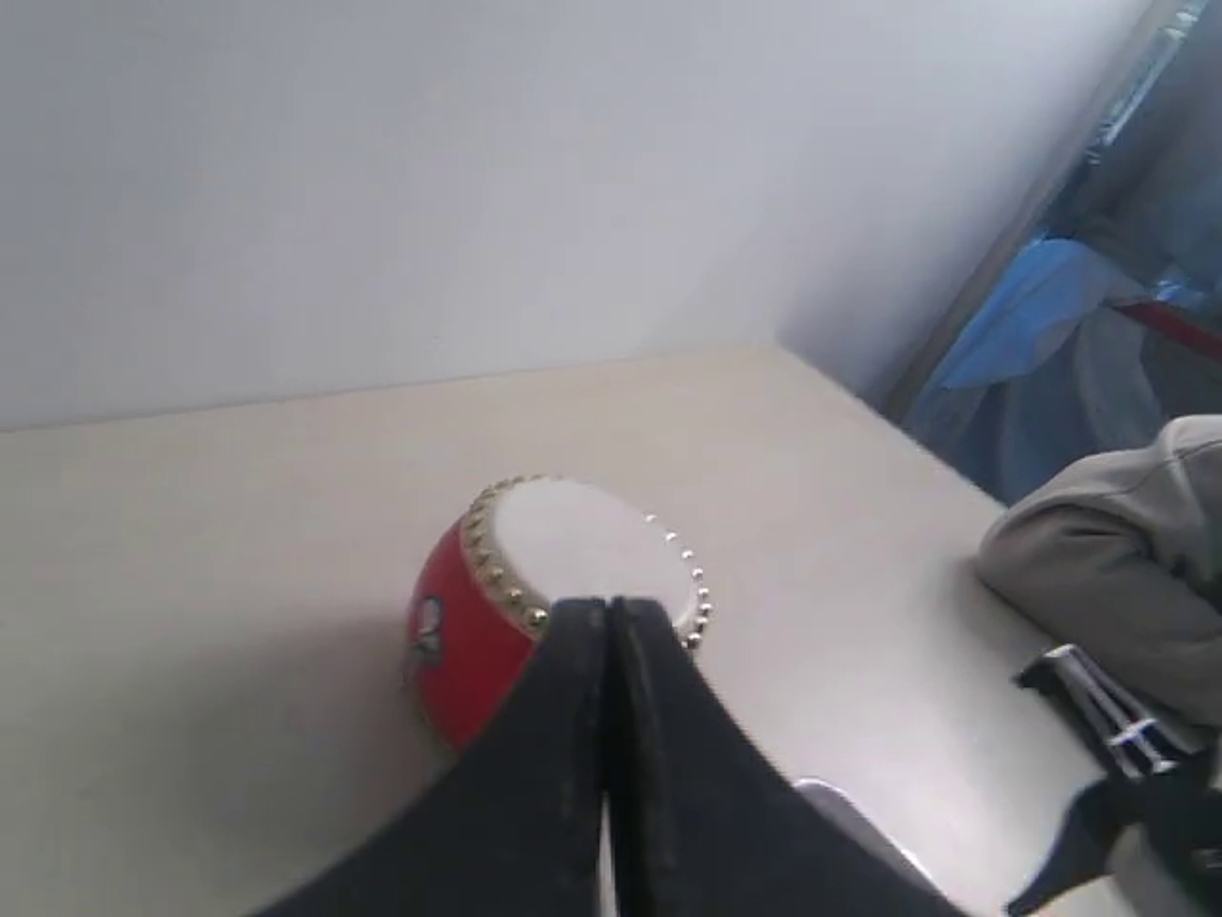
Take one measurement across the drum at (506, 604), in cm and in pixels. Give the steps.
Actual size: about 14.1 cm
Opposite edges: (409, 645), (675, 533)
Size in the image = sqrt((675 - 409)^2 + (645 - 533)^2) = 289 px
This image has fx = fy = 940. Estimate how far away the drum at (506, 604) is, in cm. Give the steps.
Depth = focal length * actual size / size in the image = 940 * 14.1 / 289 = 45.9 cm
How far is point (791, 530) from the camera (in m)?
0.748
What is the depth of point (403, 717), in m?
0.446
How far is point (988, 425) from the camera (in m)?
1.864
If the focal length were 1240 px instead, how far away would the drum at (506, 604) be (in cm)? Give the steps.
Depth = focal length * actual size / size in the image = 1240 * 14.1 / 289 = 60.5 cm
